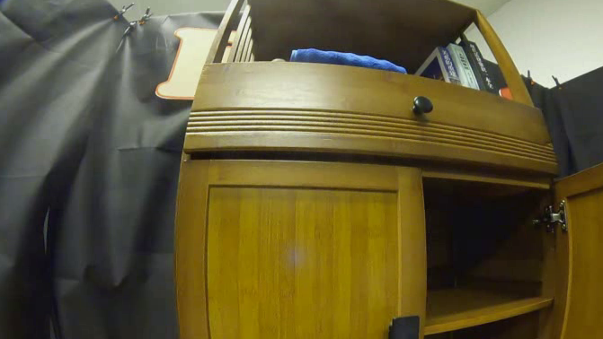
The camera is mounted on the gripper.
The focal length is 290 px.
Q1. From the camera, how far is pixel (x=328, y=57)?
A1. roughly 38.5 cm

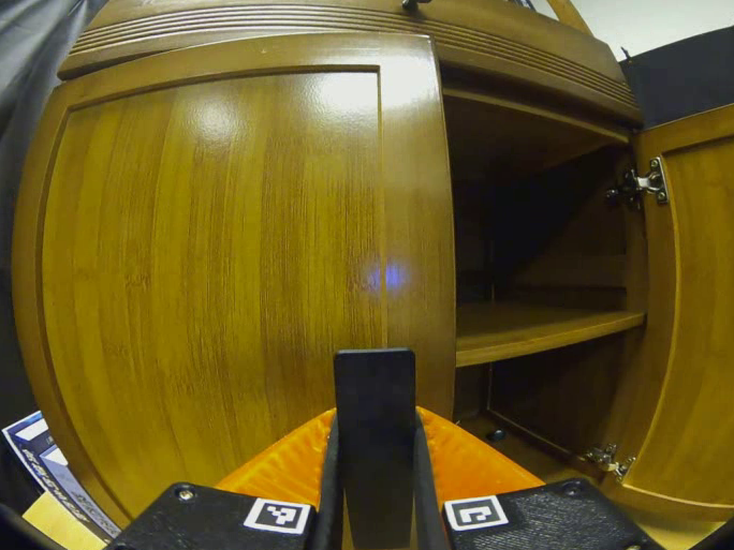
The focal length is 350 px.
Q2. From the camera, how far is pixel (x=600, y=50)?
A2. roughly 24.1 cm

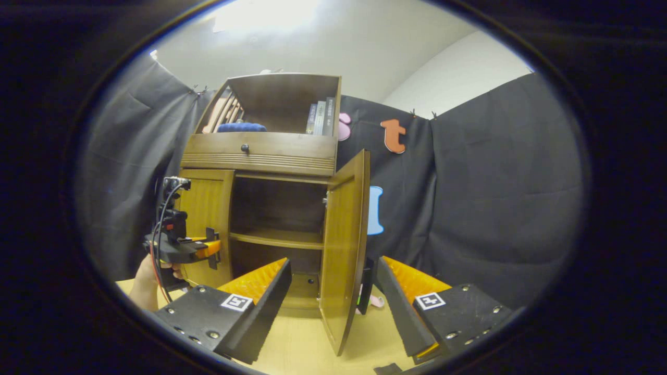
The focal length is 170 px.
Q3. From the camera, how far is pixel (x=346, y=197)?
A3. roughly 30.9 cm

